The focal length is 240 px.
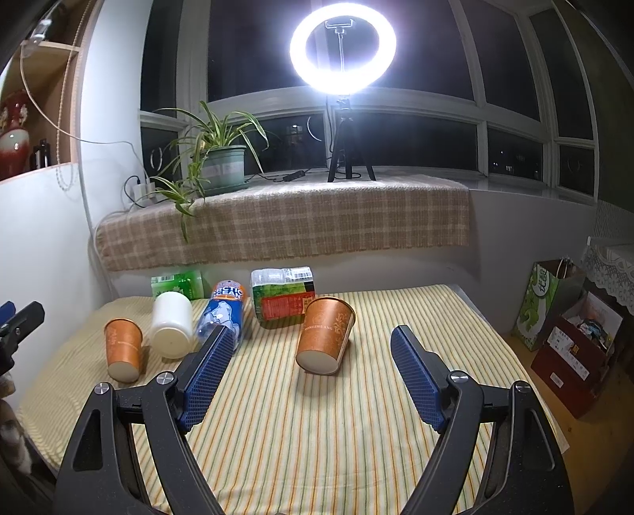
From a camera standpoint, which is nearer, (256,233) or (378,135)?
(256,233)

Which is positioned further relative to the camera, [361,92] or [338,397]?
[361,92]

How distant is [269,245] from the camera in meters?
0.472

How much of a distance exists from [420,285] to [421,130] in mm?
984

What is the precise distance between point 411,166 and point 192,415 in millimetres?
1332

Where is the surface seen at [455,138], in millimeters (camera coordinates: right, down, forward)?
(789, -690, 1051)

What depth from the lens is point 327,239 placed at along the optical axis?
0.467m

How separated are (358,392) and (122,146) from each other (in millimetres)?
906

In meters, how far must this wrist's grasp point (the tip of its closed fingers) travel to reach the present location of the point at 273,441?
0.163

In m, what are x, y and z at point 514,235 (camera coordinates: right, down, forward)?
(0.509, -0.071, 0.456)

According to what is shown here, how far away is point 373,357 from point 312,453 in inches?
6.07

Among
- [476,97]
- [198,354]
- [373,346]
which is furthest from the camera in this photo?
[476,97]

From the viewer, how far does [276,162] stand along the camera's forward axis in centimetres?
116.0

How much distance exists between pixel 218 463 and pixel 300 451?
8.4 cm

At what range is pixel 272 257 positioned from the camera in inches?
18.99

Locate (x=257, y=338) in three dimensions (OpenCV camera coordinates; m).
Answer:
(-0.084, 0.115, 0.355)

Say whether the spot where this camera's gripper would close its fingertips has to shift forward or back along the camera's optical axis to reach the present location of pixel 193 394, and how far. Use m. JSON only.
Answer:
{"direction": "back", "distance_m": 0.061}

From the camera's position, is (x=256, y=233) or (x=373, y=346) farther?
(x=256, y=233)

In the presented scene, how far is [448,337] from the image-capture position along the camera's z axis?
31.0 cm

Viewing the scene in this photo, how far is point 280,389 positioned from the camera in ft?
0.862

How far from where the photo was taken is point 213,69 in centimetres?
89.6

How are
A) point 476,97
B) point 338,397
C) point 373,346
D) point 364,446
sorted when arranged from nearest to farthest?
point 364,446 < point 338,397 < point 373,346 < point 476,97

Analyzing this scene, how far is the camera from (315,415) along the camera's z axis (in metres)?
0.225

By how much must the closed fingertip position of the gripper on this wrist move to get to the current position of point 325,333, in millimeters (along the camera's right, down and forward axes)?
(15, 45, 146)

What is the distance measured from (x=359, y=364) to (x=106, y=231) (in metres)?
0.650

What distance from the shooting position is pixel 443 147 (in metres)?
1.081

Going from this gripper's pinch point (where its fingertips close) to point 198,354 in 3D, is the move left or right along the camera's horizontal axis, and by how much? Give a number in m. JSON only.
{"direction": "left", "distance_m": 0.047}
